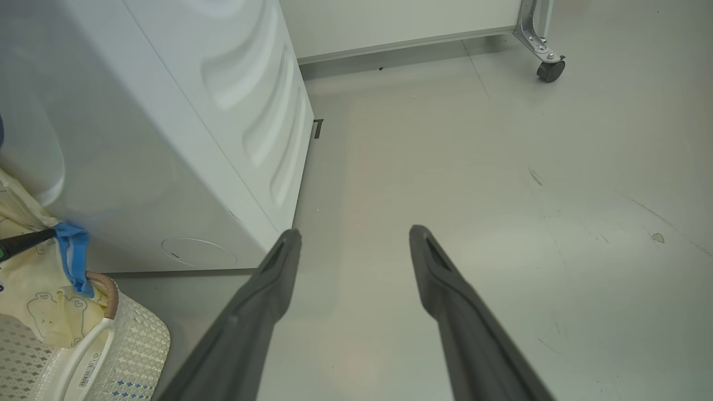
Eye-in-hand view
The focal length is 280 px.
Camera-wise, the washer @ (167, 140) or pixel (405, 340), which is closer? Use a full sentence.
The washer @ (167, 140) and pixel (405, 340) differ in depth, and the closer of them is the washer @ (167, 140).
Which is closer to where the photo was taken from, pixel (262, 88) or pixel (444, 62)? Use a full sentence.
Between pixel (262, 88) and pixel (444, 62), the one more in the foreground is pixel (262, 88).
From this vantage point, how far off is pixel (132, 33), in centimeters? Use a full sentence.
The camera sees pixel (132, 33) at a depth of 20.2 centimetres.
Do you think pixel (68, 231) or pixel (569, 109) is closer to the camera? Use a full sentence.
Of pixel (569, 109) and pixel (68, 231), the one nearer the lens is pixel (68, 231).
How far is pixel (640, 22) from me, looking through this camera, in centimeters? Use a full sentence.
Pixel (640, 22) is at a depth of 70.3 centimetres.
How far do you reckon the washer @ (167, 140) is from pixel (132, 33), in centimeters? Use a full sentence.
The distance of the washer @ (167, 140) from pixel (132, 33) is about 8.5 centimetres.
